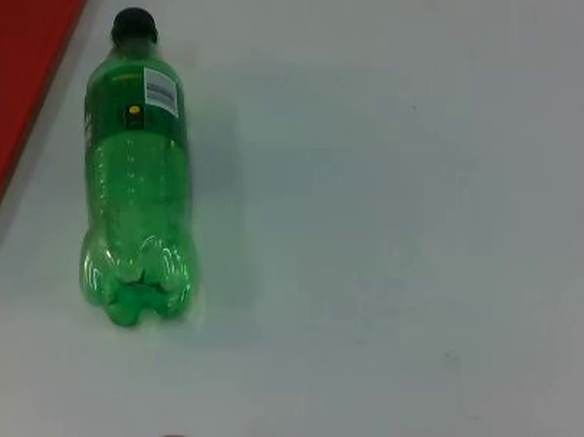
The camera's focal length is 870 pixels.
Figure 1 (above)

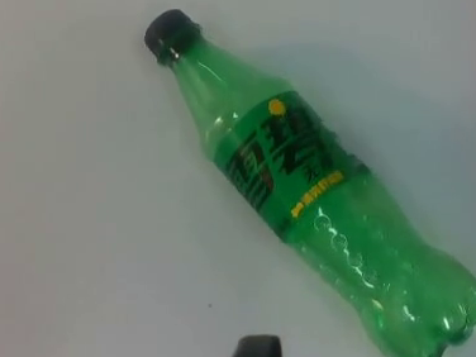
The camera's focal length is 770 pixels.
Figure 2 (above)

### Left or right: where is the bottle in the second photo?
right

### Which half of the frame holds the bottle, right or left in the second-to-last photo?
left

